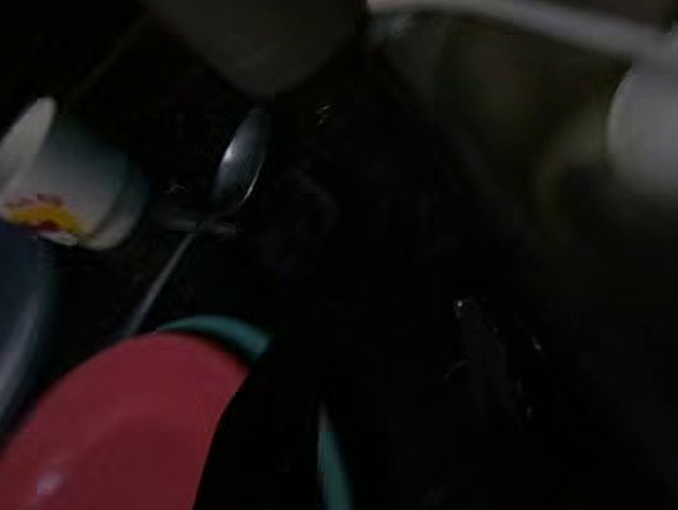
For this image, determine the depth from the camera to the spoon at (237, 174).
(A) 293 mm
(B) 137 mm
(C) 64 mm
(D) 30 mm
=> A
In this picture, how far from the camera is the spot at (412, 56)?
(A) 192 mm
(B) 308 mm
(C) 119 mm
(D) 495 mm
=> B
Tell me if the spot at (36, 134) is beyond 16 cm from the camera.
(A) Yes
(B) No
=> A
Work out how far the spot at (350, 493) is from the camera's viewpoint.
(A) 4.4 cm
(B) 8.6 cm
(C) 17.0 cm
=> C
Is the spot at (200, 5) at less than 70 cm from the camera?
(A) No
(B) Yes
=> B
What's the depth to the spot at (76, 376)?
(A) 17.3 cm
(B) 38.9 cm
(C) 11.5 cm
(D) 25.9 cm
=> D
